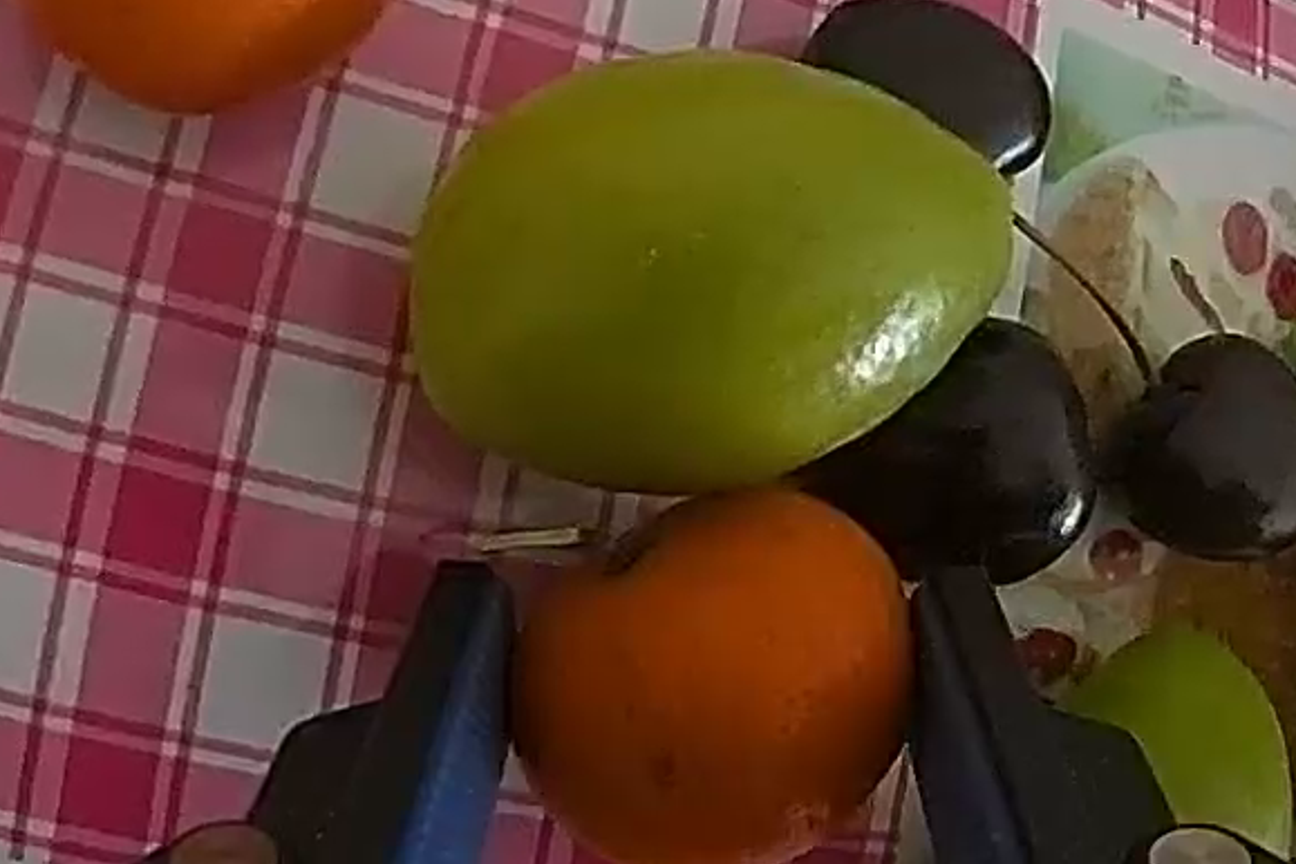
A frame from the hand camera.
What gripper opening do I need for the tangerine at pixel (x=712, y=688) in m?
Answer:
0.035 metres.
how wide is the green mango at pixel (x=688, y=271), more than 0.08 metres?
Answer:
No.
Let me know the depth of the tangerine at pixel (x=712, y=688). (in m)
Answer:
0.104 metres.
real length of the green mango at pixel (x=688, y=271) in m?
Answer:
0.052 metres.
